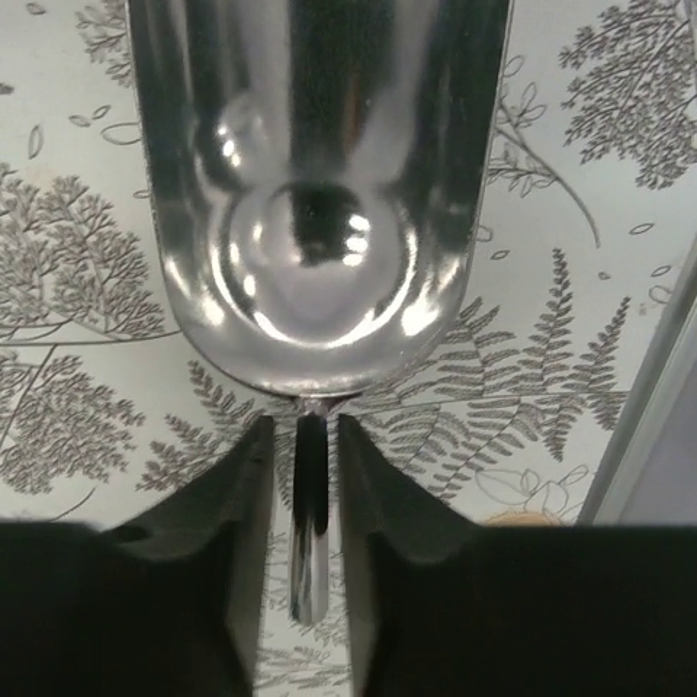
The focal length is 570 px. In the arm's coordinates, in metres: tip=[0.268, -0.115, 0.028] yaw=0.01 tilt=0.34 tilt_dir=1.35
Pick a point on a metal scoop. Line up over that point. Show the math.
Metal scoop: at (315, 129)
Where the gripper would land: (306, 428)
Gap right in the picture ≈ 0.003 m
Gap up in the picture ≈ 0.074 m
Picture right, in the arm's axes = (cos(yaw), sin(yaw)) = (cos(0.01), sin(0.01)) = (1.000, 0.010)
Picture up, in the arm's axes = (-sin(yaw), cos(yaw)) = (-0.010, 1.000)
Move = gap right × picture right + gap up × picture up = 0.003 × (1.000, 0.010) + 0.074 × (-0.010, 1.000) = (0.002, 0.074) m
New position = tip + move = (0.268, -0.115) + (0.002, 0.074) = (0.270, -0.041) m
Distance to move = √(0.002² + 0.074²) = 0.074 m
Already lined up (within 0.02 m)? 0.074 ≥ 0.02, so no
